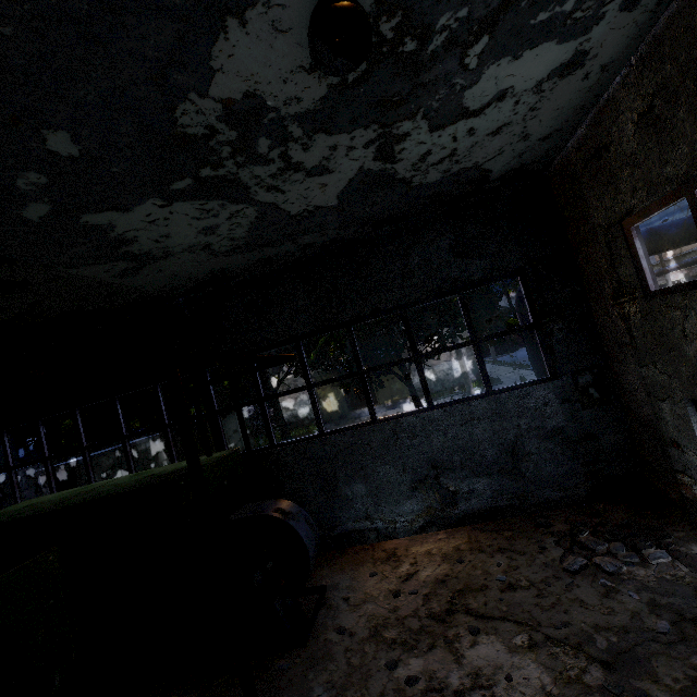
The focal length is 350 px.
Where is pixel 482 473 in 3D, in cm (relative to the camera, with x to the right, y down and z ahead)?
(292, 271, 758)

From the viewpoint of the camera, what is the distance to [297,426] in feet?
105

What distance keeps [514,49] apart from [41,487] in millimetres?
20410

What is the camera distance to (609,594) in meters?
4.86

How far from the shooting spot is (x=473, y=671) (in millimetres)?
4289

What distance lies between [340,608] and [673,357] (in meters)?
6.80

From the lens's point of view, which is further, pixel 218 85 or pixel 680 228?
pixel 680 228

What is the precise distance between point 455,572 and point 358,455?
2.93m

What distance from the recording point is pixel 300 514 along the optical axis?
651 centimetres

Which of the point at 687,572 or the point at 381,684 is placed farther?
the point at 687,572

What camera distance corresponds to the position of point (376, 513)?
800 centimetres

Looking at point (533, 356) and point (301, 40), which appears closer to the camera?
point (301, 40)

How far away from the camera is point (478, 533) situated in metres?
7.24

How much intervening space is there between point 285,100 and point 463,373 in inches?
852

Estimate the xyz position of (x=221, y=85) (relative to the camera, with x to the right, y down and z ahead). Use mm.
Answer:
(-1210, -2507, 3322)

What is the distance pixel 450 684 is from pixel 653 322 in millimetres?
5891

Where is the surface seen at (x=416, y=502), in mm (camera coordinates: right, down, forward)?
(1530, 3463, 7832)

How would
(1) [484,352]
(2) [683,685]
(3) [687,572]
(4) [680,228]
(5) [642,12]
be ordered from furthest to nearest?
(1) [484,352], (4) [680,228], (3) [687,572], (5) [642,12], (2) [683,685]

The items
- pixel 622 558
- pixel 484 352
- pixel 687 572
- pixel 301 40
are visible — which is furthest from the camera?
pixel 484 352

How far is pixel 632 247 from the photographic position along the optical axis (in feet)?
18.3

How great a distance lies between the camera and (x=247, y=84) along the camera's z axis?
339 centimetres

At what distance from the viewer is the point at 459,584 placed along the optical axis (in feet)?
19.3

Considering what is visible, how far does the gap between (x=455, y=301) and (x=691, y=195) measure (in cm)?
961
